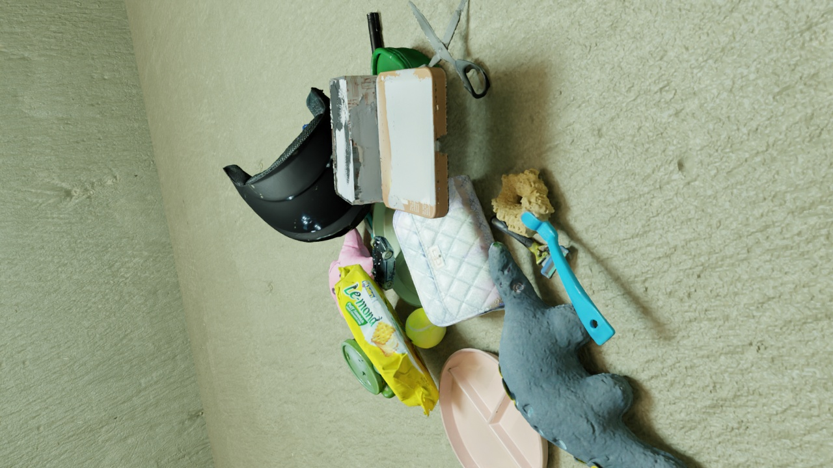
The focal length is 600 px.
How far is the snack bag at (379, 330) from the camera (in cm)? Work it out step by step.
Edge pixels: (341, 266), (425, 414)
Real span parallel to the image plane ≈ 27.7 cm
Span in the image = √((425 − 341)² + (414 − 266)²) = 170 px
Distance from the camera = focal length × real span ÷ span in the image = 600 × 27.7 ÷ 170 = 97.8 cm
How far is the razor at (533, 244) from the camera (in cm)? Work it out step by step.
Edge pixels: (489, 219), (554, 265)
Real span parallel to the image plane ≈ 10.3 cm
Span in the image = √((554 − 489)² + (265 − 219)²) = 80 px
Distance from the camera = focal length × real span ÷ span in the image = 600 × 10.3 ÷ 80 = 77.2 cm
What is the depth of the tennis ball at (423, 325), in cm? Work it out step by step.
Edge pixels: (407, 317), (439, 343)
Real span parallel to the image plane ≈ 6.6 cm
Span in the image = √((439 − 407)² + (343 − 317)²) = 41 px
Distance from the camera = focal length × real span ÷ span in the image = 600 × 6.6 ÷ 41 = 96.6 cm
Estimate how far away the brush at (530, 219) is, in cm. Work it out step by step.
Edge pixels: (518, 173), (598, 344)
Real span parallel to the image plane ≈ 22.1 cm
Span in the image = √((598 − 518)² + (344 − 173)²) = 189 px
Distance from the camera = focal length × real span ÷ span in the image = 600 × 22.1 ÷ 189 = 70.2 cm
